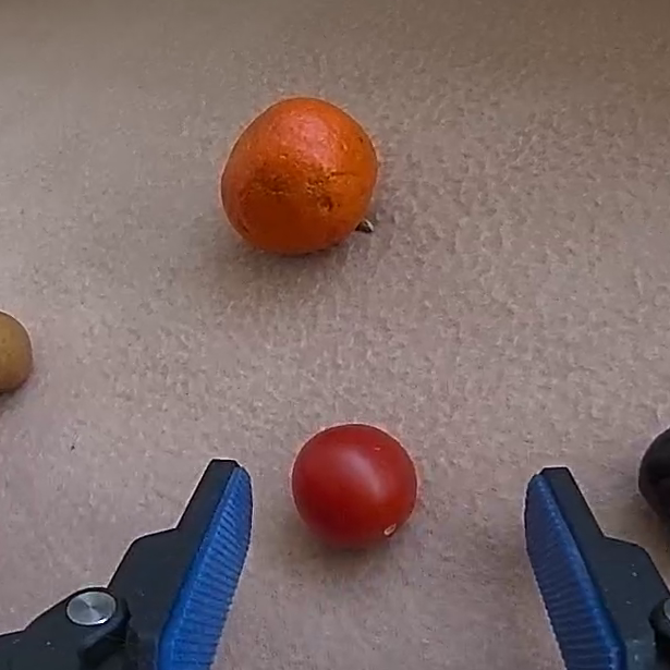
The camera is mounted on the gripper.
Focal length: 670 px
The real-world width of the cherry tomato is close to 1.0 in.
The camera's distance to the cherry tomato comes out to 4.8 in.
